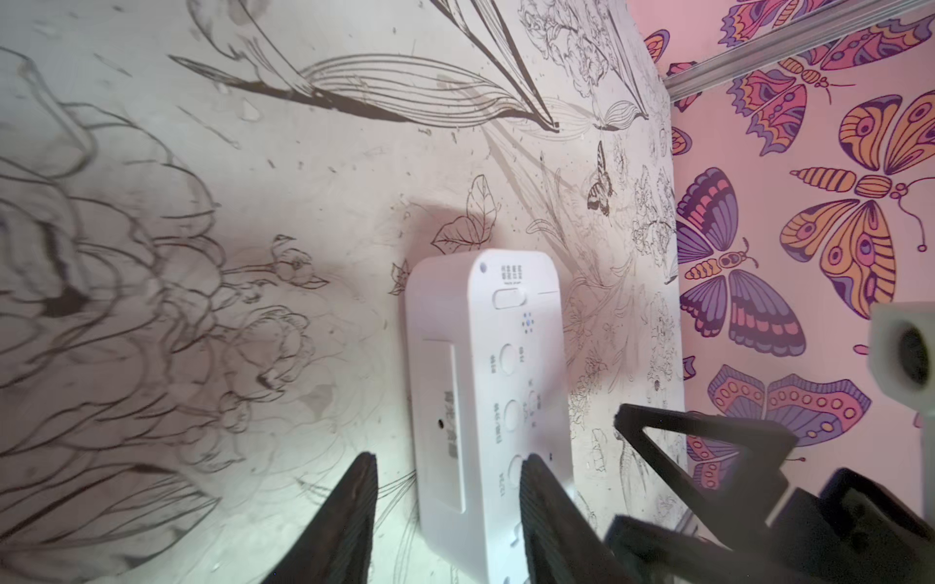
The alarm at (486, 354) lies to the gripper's right.
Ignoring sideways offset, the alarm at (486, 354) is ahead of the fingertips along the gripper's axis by 4 centimeters.
